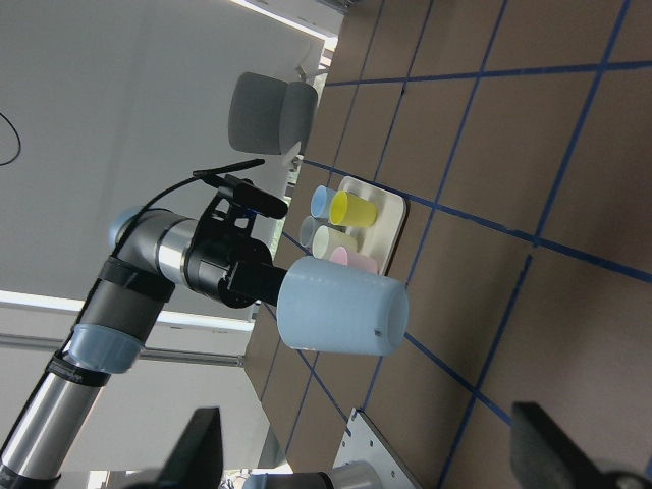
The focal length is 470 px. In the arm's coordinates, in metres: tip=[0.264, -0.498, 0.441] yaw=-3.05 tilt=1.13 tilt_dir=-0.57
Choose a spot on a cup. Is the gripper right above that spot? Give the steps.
Cup: at (342, 305)
Going straight down, the gripper lands: right of the picture
Gap right in the picture ≈ -0.146 m
Gap up in the picture ≈ 0.101 m
Picture right, in the arm's axes = (cos(yaw), sin(yaw)) = (cos(-3.05), sin(-3.05)) = (-0.996, -0.091)
Picture up, in the arm's axes = (-sin(yaw), cos(yaw)) = (0.091, -0.996)
Move = gap right * picture right + gap up * picture up = -0.146 * (-0.996, -0.091) + 0.101 * (0.091, -0.996) = (0.155, -0.087) m
Target = tip + move = (0.264, -0.498) + (0.155, -0.087) = (0.419, -0.585) m
Length of the move = sqrt(0.155^2 + (-0.087)^2) = 0.178 m
Lined up (within 0.02 m)? 0.178 >= 0.02, so no
